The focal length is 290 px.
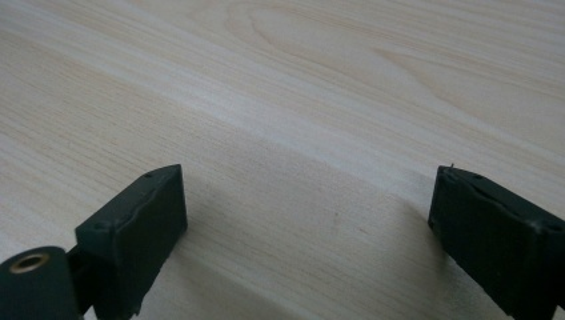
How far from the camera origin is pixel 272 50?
14.3 cm

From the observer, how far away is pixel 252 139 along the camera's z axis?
0.389ft

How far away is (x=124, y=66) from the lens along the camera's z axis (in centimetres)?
13.8

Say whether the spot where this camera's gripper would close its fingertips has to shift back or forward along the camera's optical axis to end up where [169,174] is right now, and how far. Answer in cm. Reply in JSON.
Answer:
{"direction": "back", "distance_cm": 3.2}

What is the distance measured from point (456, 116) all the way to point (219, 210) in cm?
10.6

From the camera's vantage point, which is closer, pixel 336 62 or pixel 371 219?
pixel 371 219

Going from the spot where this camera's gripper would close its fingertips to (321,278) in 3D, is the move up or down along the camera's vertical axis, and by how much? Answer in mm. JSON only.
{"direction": "down", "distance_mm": 32}

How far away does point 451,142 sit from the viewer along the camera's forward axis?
118 mm

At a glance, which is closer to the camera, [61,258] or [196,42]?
[61,258]

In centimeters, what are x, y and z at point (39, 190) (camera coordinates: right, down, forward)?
(-9.1, 1.1, 10.8)

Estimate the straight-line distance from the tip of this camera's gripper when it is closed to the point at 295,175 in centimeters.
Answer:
0.4

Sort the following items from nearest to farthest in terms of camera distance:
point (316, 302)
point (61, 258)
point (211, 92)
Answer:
point (61, 258), point (316, 302), point (211, 92)

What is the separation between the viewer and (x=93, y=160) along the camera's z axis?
0.375ft

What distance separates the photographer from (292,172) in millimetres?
111

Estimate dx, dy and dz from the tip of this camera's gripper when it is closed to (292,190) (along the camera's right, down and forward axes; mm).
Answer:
(-5, 5, -4)

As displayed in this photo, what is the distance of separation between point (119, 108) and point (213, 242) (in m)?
0.075

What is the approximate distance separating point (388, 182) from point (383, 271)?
3.3 centimetres

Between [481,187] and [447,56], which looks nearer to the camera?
[481,187]

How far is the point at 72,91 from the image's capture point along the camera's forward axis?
0.429 ft

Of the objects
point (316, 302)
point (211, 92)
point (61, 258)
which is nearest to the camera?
point (61, 258)

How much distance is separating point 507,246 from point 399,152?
59mm

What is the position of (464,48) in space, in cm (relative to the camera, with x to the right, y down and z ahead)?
(9.1, -5.5, 14.4)

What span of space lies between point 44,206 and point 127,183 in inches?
1.17

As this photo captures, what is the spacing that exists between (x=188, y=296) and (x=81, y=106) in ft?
0.315

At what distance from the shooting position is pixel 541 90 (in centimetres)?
13.1

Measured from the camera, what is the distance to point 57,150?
4.58 inches

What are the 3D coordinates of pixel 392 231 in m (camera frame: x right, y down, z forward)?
(0.038, 0.025, 0.101)
